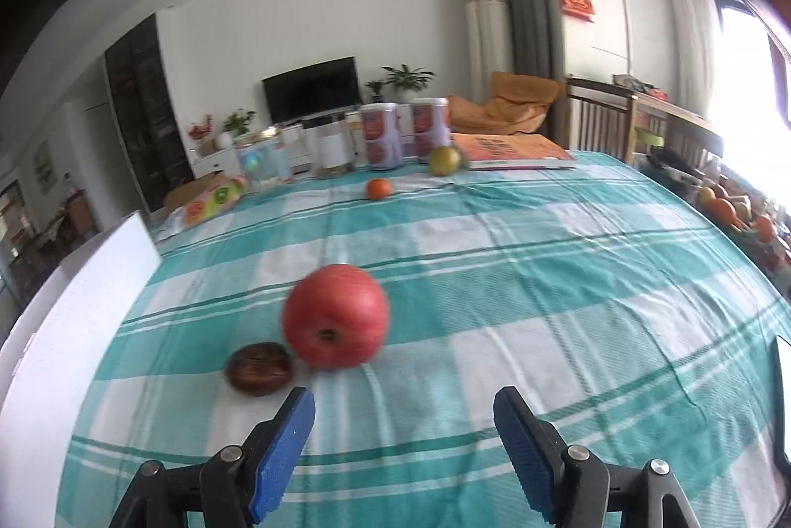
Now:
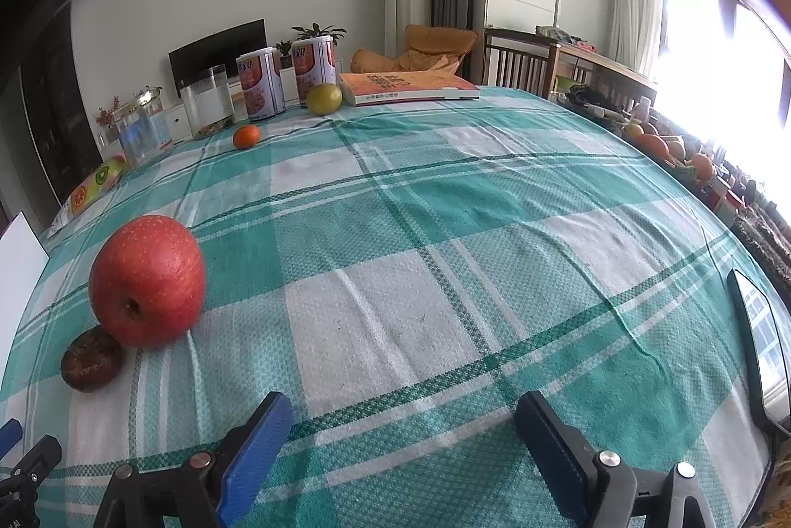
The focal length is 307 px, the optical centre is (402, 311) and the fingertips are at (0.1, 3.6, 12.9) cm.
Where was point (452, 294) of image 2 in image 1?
[568, 353]
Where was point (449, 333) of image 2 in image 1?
[566, 380]
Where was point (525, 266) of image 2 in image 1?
[616, 335]
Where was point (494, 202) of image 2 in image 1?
[595, 280]
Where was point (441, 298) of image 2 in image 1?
[561, 355]
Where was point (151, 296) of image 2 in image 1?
[355, 331]
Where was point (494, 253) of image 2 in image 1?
[596, 323]
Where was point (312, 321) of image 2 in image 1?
[472, 364]
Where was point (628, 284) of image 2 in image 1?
[687, 351]
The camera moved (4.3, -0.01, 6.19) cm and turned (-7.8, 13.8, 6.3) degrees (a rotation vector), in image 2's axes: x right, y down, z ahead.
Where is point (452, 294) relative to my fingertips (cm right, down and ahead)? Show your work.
In image 1: (568, 353)
Lens distortion: too large to triangulate
Depth ≈ 15.1 cm
Right of the camera = (x - centre x) · depth / focal length = (452 - 402) · 15.1 / 307 = 2.5 cm
Down from the camera = (y - centre y) · depth / focal length = (294 - 311) · 15.1 / 307 = -0.8 cm
From the fingertips = (right, down, depth) - fingertips = (2.5, -0.8, 15.1) - (0.1, 3.6, 12.9) = (2.4, -4.4, 2.2) cm
Would the fingertips close on that exact spot? no
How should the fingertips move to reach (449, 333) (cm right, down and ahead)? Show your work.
In image 1: (566, 380)
Lens distortion: too large to triangulate
Depth ≈ 13.7 cm
Right of the camera = (x - centre x) · depth / focal length = (449 - 402) · 13.7 / 307 = 2.1 cm
Down from the camera = (y - centre y) · depth / focal length = (333 - 311) · 13.7 / 307 = 1.0 cm
From the fingertips = (right, down, depth) - fingertips = (2.1, 1.0, 13.7) - (0.1, 3.6, 12.9) = (2.0, -2.6, 0.8) cm
Would the fingertips close on that exact spot? no
